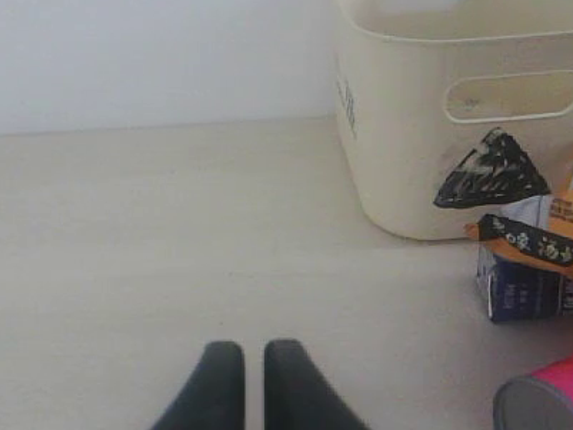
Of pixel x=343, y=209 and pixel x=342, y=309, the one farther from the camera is pixel x=343, y=209.
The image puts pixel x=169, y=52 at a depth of 652 mm.
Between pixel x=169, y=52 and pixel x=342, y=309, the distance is 336 mm.
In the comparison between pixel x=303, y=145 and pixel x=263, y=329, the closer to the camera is pixel x=263, y=329.
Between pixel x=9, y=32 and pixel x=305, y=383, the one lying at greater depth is pixel x=9, y=32.
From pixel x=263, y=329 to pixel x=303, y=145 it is 256 mm.
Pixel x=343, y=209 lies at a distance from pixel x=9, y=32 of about 350 mm.
